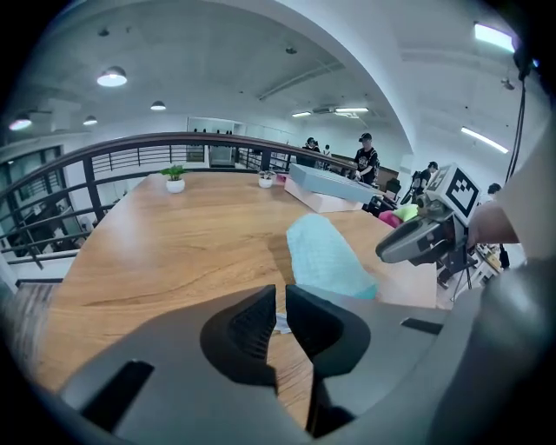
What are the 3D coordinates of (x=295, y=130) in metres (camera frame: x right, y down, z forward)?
(0.826, -4.362, 5.612)

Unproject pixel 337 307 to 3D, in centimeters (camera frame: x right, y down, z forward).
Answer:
(3.3, 5.0, 6.3)

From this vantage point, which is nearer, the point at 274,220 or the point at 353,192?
the point at 274,220

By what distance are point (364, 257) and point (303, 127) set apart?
7069mm

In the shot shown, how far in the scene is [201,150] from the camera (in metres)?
4.868

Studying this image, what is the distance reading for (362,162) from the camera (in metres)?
2.109

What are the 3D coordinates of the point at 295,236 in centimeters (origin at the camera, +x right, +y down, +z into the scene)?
(3.0, 2.8, 22.5)

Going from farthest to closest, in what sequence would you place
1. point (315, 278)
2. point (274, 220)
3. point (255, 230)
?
1. point (274, 220)
2. point (255, 230)
3. point (315, 278)

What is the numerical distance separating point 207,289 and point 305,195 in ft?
1.431

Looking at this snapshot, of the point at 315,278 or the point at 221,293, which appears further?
the point at 315,278

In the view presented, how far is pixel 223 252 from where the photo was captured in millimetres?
212

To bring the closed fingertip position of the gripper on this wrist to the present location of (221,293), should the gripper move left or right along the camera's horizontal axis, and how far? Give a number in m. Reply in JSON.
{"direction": "left", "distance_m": 0.083}

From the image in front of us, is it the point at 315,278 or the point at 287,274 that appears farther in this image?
the point at 287,274

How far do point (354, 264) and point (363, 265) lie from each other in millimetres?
98

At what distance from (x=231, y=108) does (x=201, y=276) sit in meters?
6.636

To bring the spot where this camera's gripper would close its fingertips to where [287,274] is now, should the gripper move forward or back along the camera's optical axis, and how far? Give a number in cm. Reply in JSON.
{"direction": "forward", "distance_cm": 9.0}

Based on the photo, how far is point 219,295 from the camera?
0.146 m

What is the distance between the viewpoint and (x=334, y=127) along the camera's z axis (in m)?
4.502

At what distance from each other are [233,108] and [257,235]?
21.507ft

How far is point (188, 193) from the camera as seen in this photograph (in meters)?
0.391

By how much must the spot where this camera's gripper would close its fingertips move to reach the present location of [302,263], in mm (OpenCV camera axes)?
(29, 13, 83)

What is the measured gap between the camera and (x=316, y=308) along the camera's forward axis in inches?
2.70

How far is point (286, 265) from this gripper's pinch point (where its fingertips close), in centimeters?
10.8

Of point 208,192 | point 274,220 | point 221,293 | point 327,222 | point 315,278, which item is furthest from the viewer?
point 208,192

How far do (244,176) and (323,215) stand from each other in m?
0.515

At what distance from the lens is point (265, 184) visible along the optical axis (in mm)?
562

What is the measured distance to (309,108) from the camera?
4365mm
